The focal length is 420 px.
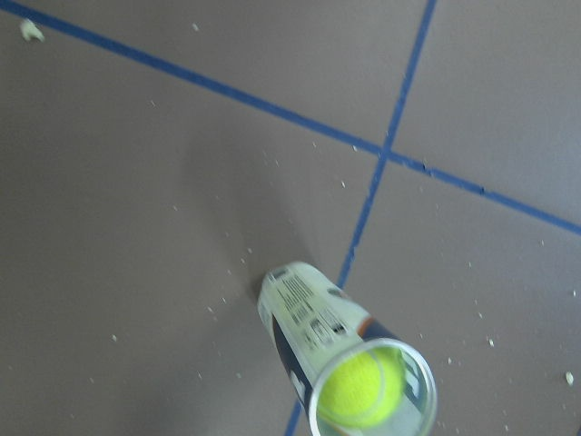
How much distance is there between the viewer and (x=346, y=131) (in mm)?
427

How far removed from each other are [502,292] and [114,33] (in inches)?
19.32

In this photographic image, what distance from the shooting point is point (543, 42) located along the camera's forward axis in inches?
18.19

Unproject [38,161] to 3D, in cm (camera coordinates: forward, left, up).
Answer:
(37.1, 22.2, 5.2)

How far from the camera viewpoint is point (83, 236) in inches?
15.22

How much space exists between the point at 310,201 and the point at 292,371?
196 mm

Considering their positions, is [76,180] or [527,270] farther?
[527,270]

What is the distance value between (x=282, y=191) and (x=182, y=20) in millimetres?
181

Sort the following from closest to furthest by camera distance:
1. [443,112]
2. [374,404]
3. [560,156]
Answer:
[374,404] → [443,112] → [560,156]

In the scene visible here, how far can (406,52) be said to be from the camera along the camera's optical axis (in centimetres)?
43.0

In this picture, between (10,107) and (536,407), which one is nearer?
(10,107)

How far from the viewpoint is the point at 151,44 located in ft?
1.239

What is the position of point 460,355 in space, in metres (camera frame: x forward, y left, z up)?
(0.495, -0.200, -0.160)

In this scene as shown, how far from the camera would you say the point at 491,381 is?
0.510 meters

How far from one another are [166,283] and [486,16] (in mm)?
429

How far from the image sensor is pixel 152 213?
1.302ft

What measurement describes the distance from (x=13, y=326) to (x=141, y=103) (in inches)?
9.28

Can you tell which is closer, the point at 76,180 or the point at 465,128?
the point at 76,180

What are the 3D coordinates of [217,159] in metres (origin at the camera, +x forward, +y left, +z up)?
(0.403, 0.070, 0.058)

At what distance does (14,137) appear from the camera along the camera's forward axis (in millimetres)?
365

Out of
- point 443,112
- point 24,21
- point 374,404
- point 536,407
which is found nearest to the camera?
point 374,404

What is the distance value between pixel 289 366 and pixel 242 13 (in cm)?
31.3

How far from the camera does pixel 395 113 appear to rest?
436mm
